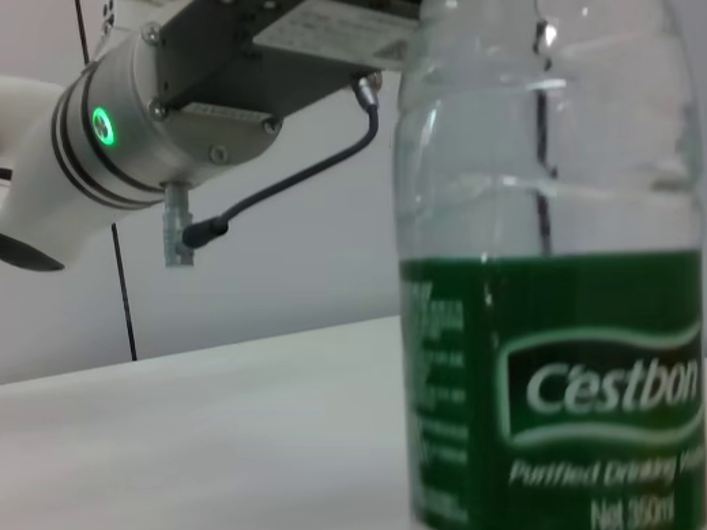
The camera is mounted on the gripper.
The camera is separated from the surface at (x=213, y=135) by 23 centimetres.
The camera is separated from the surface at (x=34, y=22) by 66 centimetres.
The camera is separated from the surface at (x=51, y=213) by 30 centimetres.
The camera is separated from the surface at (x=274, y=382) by 64 centimetres.
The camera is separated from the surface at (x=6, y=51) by 66 centimetres.
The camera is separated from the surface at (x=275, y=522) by 44 centimetres.
